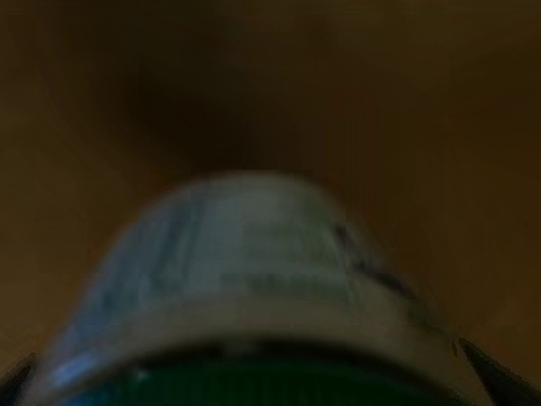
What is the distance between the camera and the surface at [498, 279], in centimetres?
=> 40.7 centimetres
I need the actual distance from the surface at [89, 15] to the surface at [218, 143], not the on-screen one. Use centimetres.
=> 11.5 centimetres
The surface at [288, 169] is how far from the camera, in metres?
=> 0.359 metres
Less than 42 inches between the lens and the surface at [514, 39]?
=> yes
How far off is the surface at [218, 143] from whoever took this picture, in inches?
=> 13.5 inches
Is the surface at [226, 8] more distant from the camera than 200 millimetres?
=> yes
